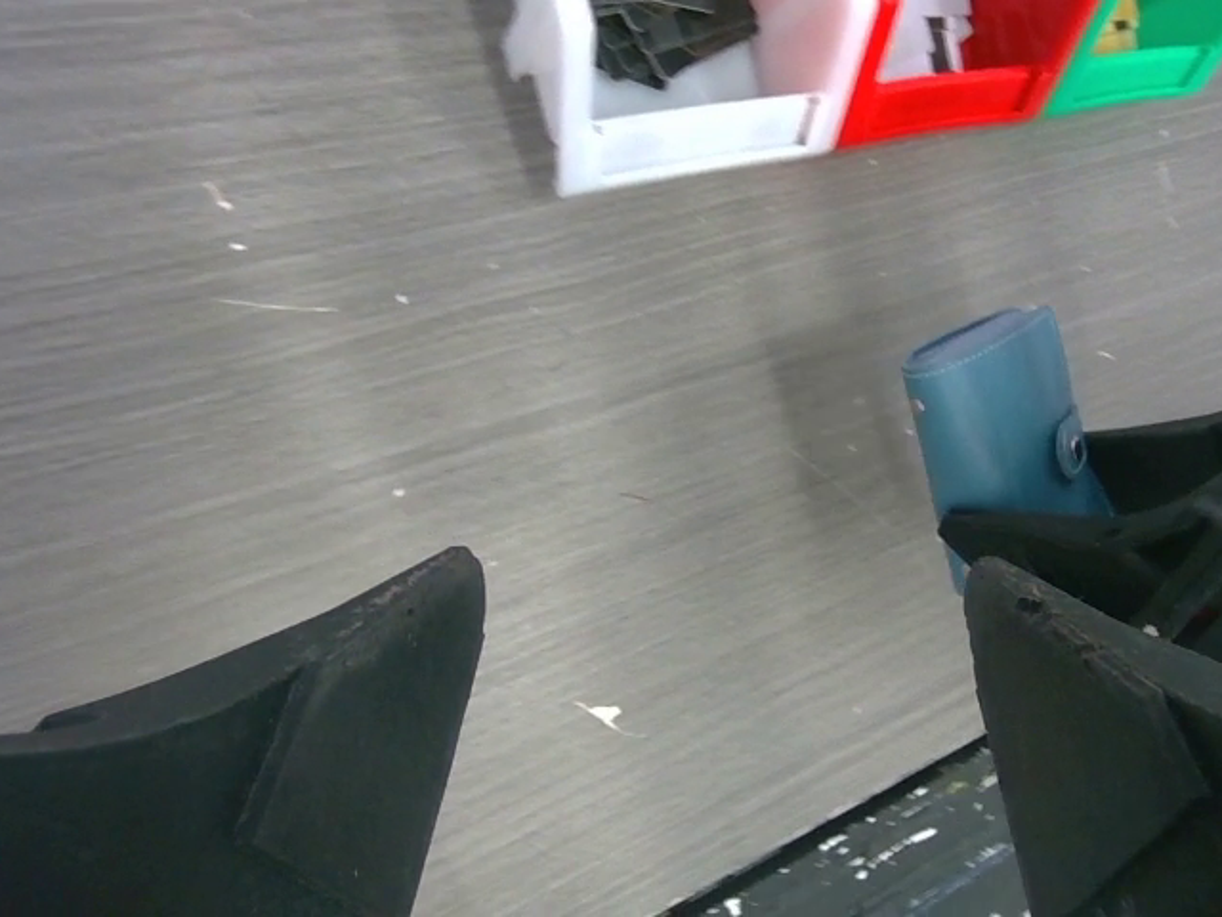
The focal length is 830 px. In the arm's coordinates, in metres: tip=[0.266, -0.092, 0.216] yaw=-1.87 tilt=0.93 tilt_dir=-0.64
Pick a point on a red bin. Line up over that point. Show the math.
Red bin: at (1018, 48)
Where the gripper would land: (520, 499)
Offset right in the image ≈ 0.221 m
Offset up in the image ≈ 0.209 m
Image right, in the arm's axes = (cos(yaw), sin(yaw)) = (cos(-1.87), sin(-1.87)) = (-0.295, -0.956)
Image up, in the arm's axes = (-sin(yaw), cos(yaw)) = (0.956, -0.295)
Move = offset right * image right + offset up * image up = 0.221 * (-0.295, -0.956) + 0.209 * (0.956, -0.295) = (0.135, -0.273) m
New position = tip + move = (0.266, -0.092) + (0.135, -0.273) = (0.401, -0.365) m
Length of the move = sqrt(0.135^2 + (-0.273)^2) = 0.305 m
Lined up to begin with (within 0.02 m)? 0.305 >= 0.02, so no
